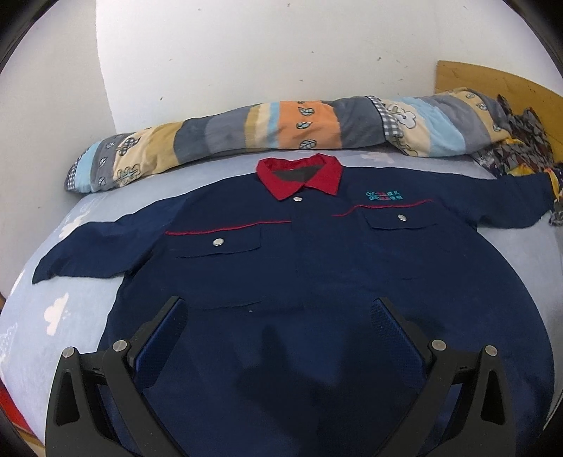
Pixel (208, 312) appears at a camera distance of 8.1 in.
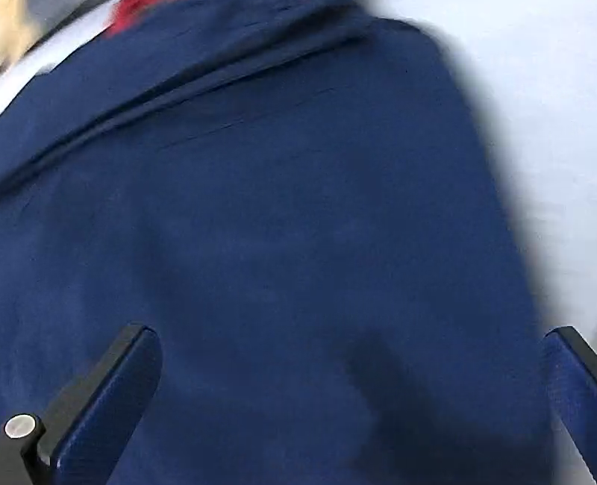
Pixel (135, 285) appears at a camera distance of 9.4 in.
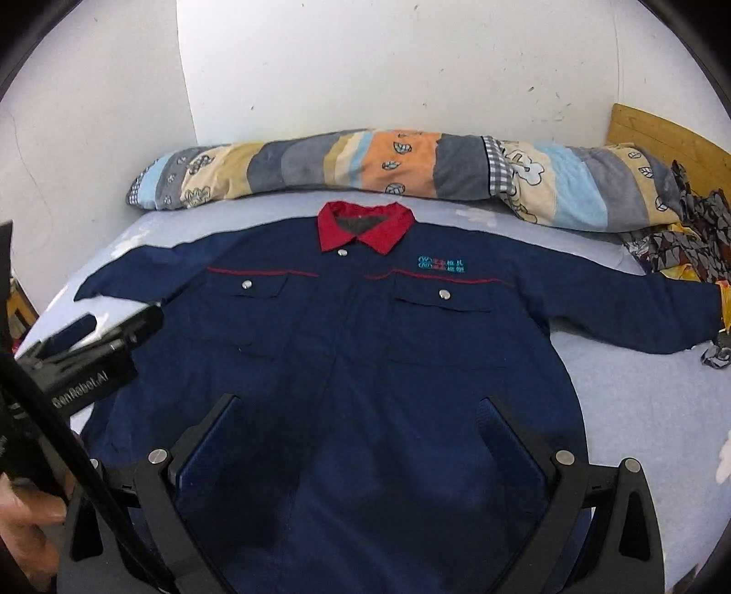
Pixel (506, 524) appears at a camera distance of 5.9 in.
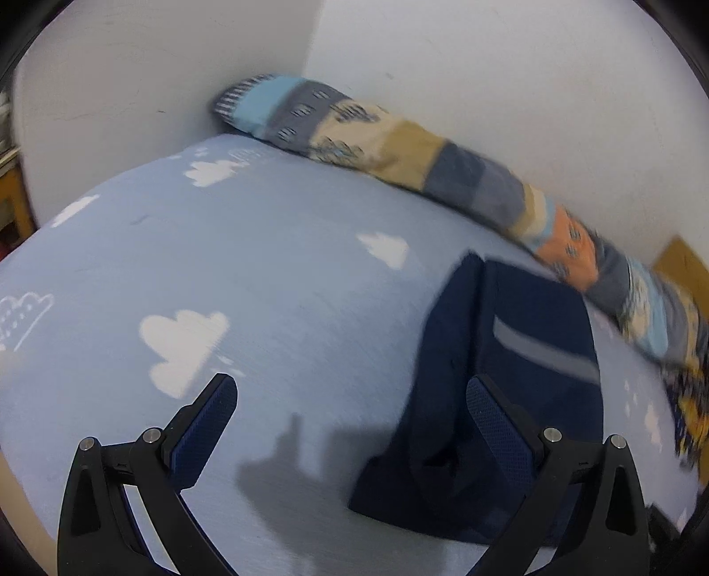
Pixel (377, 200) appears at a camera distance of 19.7 in.
